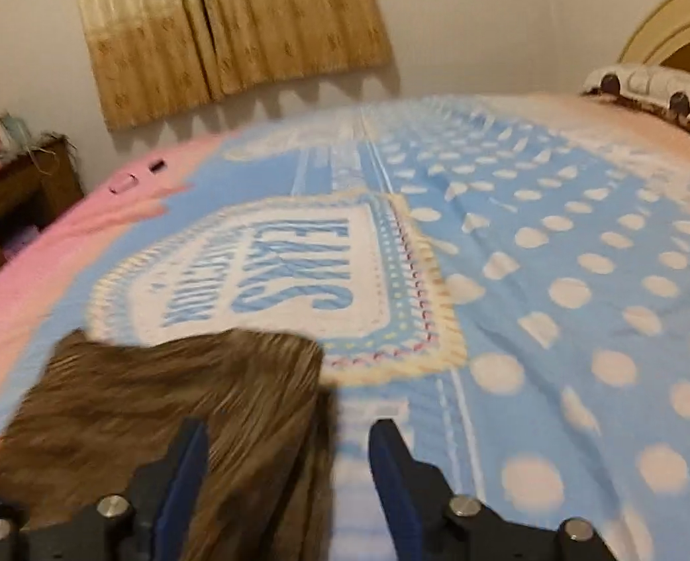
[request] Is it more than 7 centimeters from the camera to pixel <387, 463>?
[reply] Yes.
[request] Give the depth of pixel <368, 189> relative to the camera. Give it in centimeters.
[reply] 49.2 centimeters.
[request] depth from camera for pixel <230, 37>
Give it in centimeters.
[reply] 165.3 centimeters.
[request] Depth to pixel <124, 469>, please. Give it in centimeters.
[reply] 15.5 centimeters.
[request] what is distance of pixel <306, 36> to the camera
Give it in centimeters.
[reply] 168.7 centimeters.
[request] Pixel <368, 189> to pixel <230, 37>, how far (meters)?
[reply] 1.671 meters.
